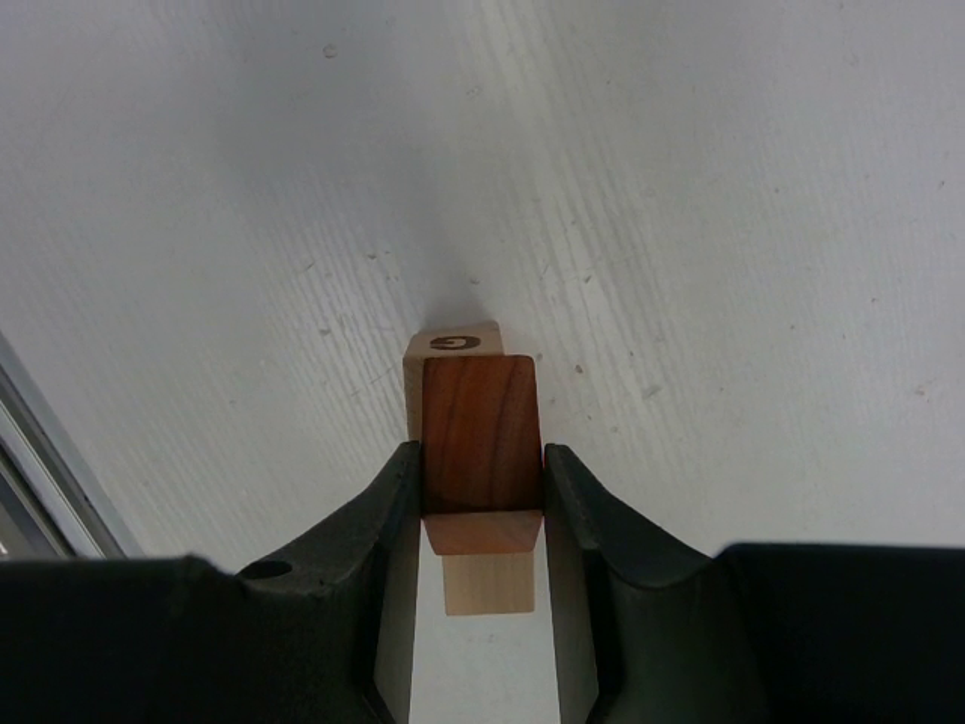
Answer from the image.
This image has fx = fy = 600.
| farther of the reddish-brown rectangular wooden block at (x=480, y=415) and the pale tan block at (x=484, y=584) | The pale tan block. |
